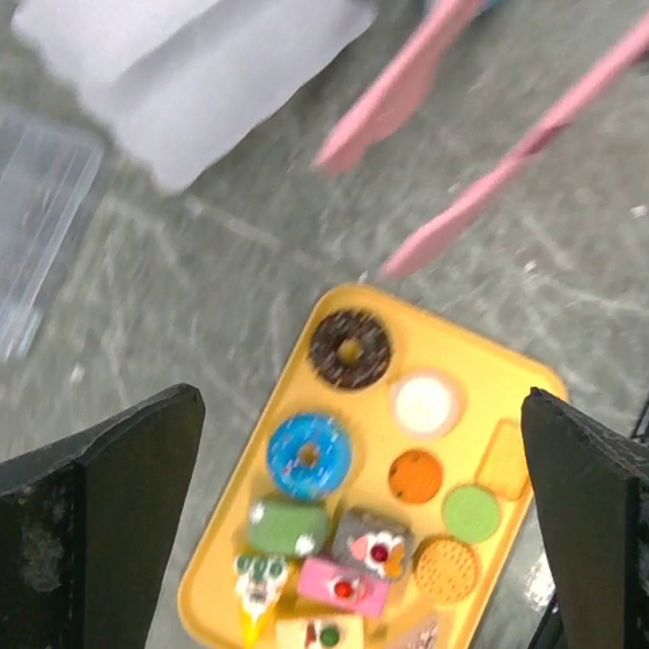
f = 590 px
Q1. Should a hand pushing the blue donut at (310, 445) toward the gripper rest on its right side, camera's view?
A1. No.

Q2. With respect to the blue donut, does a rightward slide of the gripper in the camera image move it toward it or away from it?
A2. Away from it.

